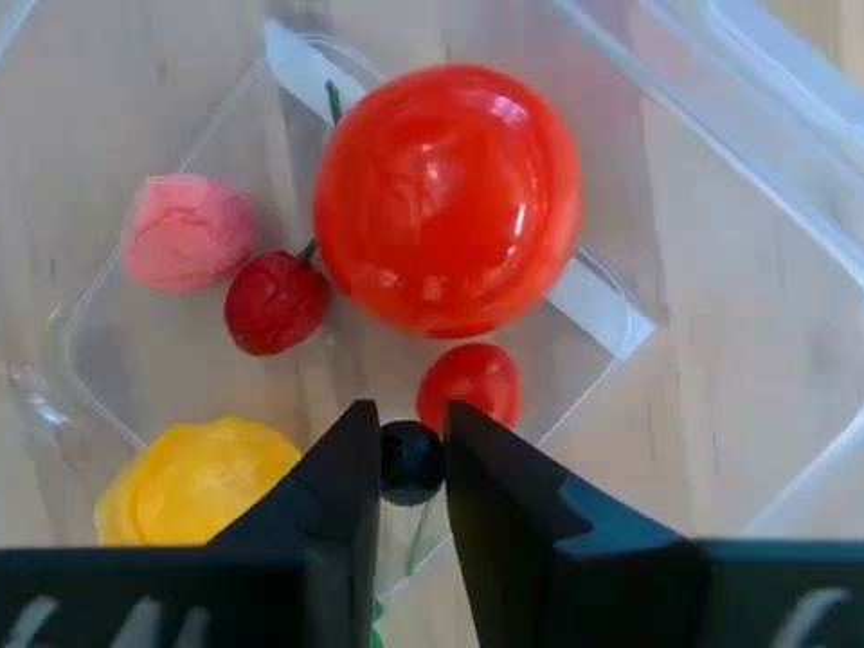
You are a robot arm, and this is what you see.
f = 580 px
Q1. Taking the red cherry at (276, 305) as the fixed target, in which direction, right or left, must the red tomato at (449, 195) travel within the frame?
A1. left

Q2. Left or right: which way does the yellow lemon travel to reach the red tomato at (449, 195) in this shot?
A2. right

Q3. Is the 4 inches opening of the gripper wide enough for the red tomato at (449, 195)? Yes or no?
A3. yes

